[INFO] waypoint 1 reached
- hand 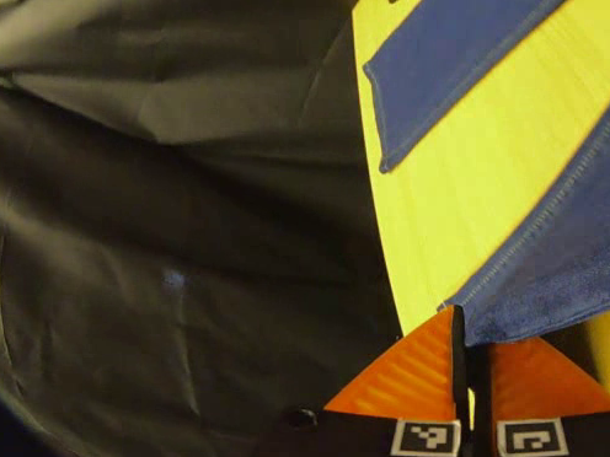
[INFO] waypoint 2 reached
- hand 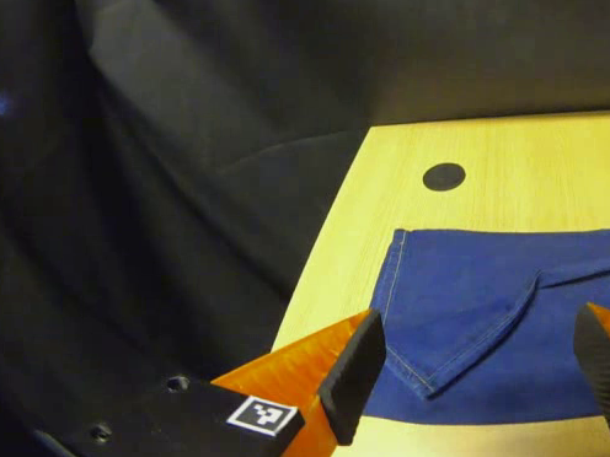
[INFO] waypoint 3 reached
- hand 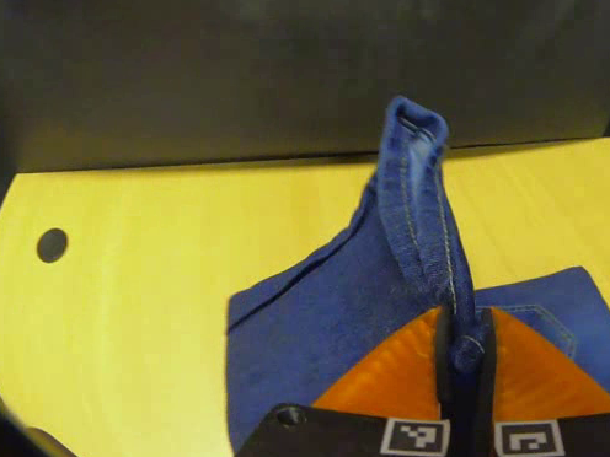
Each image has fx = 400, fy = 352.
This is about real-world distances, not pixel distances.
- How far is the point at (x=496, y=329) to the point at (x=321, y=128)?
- About 37.0cm
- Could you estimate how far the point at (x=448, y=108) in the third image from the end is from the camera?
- About 33.6cm
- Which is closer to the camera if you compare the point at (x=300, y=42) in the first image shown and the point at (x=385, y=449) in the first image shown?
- The point at (x=385, y=449) in the first image shown
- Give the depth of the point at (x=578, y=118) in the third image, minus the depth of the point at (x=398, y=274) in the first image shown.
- 8.4cm
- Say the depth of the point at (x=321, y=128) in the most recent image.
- About 44.5cm
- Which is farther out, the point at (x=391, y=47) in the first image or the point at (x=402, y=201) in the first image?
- The point at (x=391, y=47) in the first image
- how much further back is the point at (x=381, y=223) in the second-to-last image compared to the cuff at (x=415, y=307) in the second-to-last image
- About 10.5cm
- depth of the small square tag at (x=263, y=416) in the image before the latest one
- About 8.9cm
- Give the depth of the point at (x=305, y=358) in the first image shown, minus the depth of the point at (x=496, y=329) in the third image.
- 55.0cm
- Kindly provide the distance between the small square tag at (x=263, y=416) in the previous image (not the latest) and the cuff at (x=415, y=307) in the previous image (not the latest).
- About 31.4cm
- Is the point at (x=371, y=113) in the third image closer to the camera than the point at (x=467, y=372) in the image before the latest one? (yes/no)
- No
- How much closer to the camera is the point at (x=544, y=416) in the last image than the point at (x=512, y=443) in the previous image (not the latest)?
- 17.0cm
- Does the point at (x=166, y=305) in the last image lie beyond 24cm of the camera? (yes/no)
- Yes
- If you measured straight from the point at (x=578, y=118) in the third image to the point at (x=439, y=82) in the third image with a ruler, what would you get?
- About 27.2cm
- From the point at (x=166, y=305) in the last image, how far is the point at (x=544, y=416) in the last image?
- About 39.4cm
